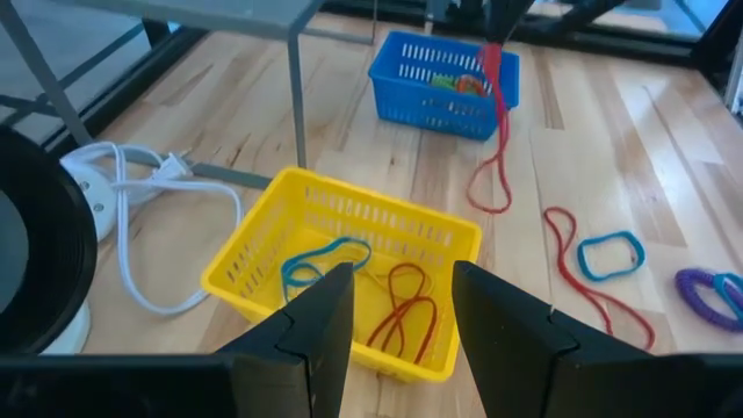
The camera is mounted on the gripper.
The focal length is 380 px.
Query: What is the lateral distance, with direction, from the gripper tips to the yellow bin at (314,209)? Use mm.
Result: 58 to the left
Query: How deep is the yellow bin relative to the fingertips, in the gripper's pointing direction? Use mm. Just the number.
Result: 186
